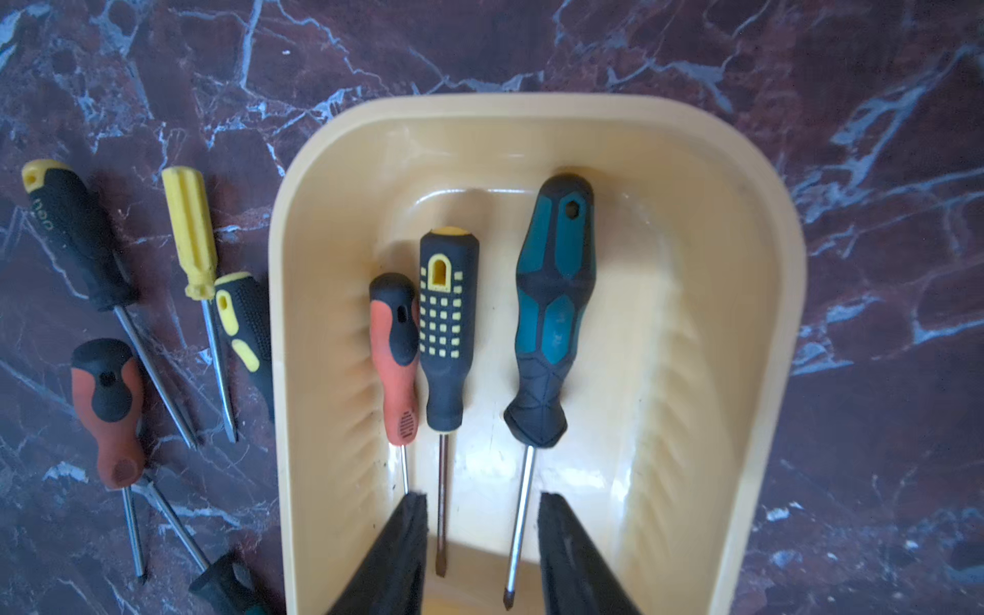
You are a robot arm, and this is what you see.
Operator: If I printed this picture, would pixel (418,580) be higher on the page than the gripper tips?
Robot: no
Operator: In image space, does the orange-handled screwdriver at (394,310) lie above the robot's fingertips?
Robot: yes
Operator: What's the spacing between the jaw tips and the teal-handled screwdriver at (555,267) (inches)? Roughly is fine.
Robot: 3
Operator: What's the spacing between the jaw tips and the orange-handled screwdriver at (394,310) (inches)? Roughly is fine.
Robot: 4
